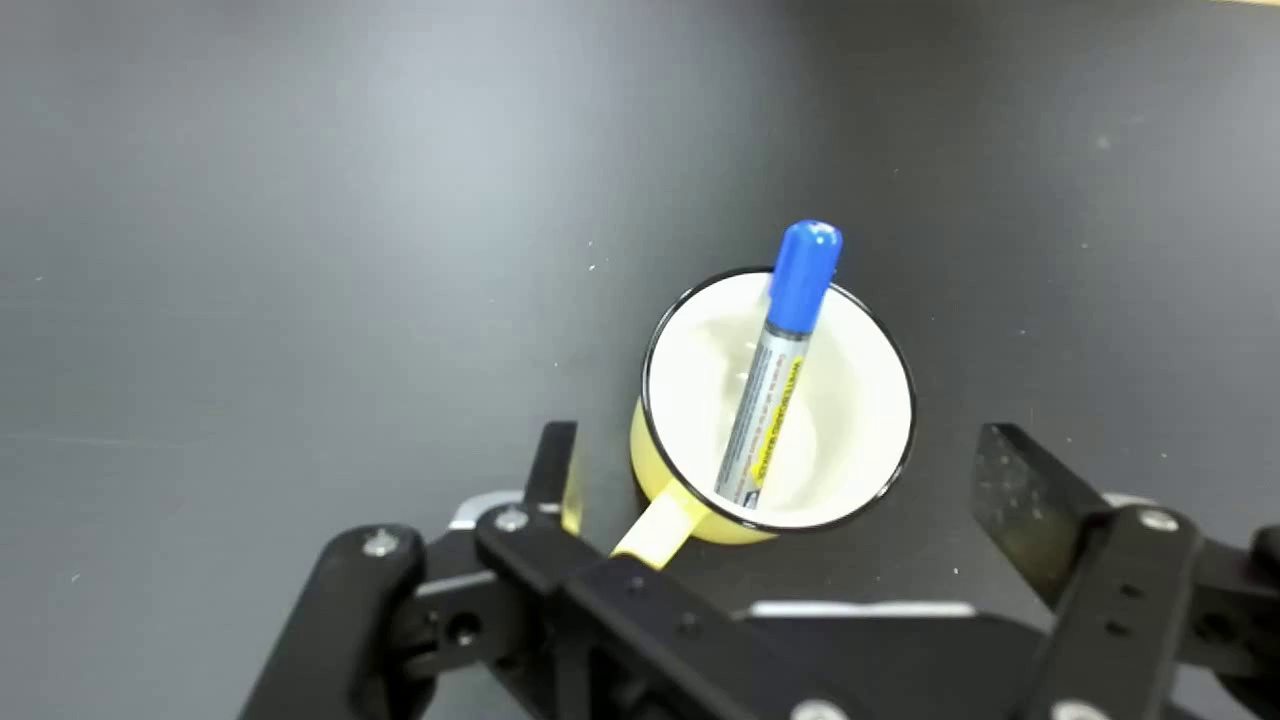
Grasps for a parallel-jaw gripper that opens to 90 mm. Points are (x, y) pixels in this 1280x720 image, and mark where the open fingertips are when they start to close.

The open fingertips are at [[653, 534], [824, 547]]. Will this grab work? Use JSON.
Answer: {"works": false, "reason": "too_narrow"}

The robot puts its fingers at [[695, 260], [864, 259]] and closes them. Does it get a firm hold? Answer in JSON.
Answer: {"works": true}

